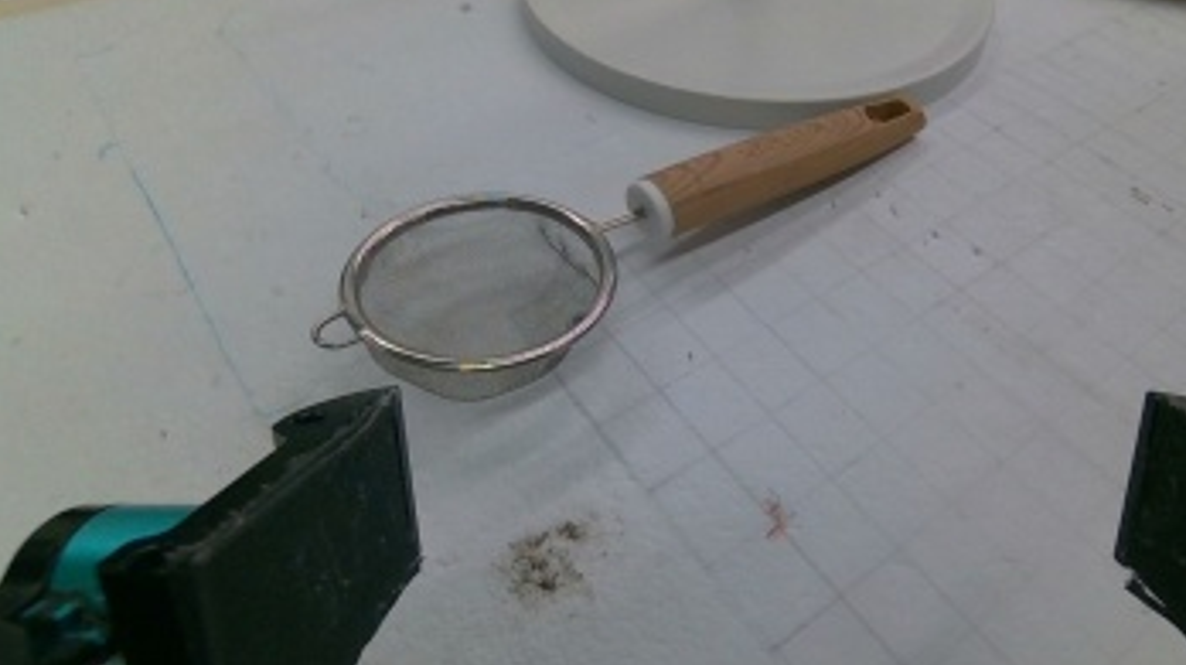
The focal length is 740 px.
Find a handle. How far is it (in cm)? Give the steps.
Location: (731, 182)
Edge pixels: (768, 135), (788, 193)
Apparent span = √((788 − 768)² + (193 − 135)²) = 61 px
Physical span ≈ 1.9 cm
Depth = focal length × physical span ÷ apparent span = 740 × 1.9 ÷ 61 = 23.0 cm
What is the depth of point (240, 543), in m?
0.060
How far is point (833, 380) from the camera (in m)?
0.206
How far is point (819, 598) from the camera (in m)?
0.168
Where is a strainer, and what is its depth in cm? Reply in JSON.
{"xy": [478, 281], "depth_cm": 22.3}
